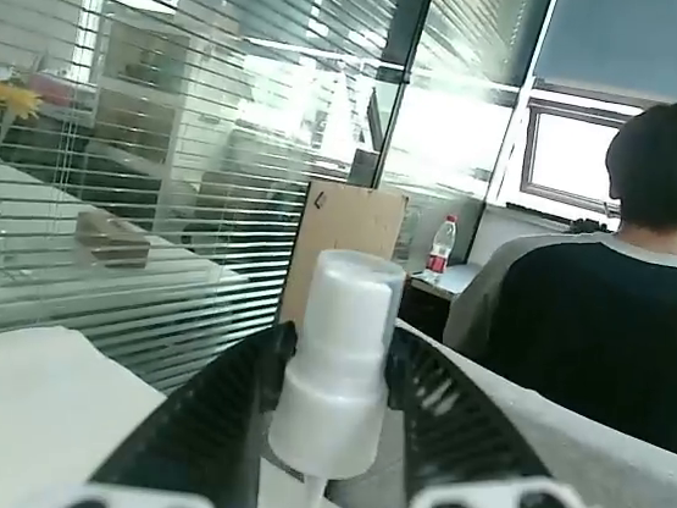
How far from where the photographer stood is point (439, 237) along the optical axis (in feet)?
5.270

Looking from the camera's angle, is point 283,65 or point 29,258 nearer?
point 29,258

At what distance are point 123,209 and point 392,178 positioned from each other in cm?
72.5

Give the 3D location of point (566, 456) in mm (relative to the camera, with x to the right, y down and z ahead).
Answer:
(180, 159, 431)

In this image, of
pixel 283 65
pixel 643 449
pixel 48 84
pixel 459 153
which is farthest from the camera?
pixel 459 153

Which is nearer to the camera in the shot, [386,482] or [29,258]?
[386,482]

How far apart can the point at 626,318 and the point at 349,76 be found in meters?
0.676

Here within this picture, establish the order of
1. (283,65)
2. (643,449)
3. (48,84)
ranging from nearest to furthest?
(643,449), (48,84), (283,65)

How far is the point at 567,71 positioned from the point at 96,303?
1.753m

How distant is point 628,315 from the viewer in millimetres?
811

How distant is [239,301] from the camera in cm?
107.9

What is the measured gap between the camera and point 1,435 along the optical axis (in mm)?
541

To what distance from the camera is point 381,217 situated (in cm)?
117.8

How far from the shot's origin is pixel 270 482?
572 millimetres

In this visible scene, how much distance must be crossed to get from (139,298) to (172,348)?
5.21 inches

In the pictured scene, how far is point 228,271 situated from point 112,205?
0.284 metres

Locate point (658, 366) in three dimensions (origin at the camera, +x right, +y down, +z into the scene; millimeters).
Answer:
(469, 166, 798)

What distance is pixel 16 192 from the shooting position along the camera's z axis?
678 millimetres

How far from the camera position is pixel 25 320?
0.752m

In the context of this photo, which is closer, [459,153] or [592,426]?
[592,426]

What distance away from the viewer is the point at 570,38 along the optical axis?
190.4cm

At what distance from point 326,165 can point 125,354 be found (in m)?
0.529

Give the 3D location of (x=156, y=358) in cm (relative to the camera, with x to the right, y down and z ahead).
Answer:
(-31.2, 17.9, 96.0)
